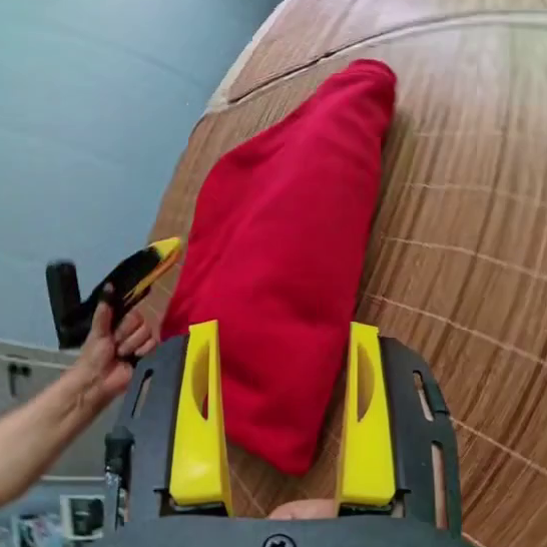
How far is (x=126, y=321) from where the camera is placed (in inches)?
11.73

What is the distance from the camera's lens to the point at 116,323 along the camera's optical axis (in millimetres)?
295

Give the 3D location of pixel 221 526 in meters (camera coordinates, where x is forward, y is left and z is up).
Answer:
(0.038, 0.011, -0.048)

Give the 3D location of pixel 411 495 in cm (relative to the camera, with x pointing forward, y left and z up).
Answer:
(4.6, -3.3, -5.2)

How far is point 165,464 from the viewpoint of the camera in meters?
0.06

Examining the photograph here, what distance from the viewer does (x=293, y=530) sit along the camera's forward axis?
0.04m

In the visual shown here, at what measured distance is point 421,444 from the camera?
2.30 inches

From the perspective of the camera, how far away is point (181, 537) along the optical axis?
35 mm

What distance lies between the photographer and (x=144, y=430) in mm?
66

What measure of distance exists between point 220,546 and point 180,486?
0.02 metres

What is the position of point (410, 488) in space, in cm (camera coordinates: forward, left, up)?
(4.8, -3.4, -5.1)

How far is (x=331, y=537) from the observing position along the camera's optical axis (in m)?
0.04

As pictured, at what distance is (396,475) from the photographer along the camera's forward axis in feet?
0.17
